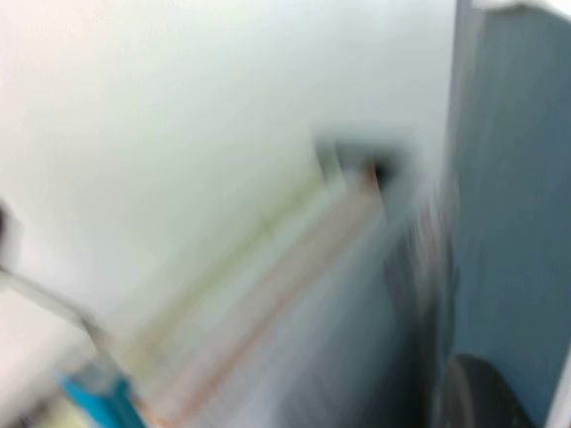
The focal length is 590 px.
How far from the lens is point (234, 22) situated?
567mm

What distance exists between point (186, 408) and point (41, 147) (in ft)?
1.439

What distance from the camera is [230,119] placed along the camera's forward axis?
0.606 m

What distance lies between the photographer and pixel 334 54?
0.584 meters

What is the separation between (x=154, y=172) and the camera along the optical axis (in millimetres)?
627

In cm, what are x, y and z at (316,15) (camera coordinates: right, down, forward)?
(2.9, -18.8, 56.9)

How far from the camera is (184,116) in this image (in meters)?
0.601

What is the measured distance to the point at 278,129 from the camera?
61.5cm

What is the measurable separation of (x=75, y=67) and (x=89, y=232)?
7.32 inches

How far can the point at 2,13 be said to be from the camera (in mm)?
550

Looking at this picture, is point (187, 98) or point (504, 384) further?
point (187, 98)

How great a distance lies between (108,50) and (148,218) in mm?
183

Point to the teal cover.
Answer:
[521, 200]

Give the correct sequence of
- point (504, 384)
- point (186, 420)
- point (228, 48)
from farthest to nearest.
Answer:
point (228, 48) > point (186, 420) > point (504, 384)

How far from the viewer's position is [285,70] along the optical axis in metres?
0.589

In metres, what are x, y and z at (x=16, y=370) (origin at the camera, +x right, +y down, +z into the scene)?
(-0.342, 0.199, 0.751)

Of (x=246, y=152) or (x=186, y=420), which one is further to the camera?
(x=246, y=152)

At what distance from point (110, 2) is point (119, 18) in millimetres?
15
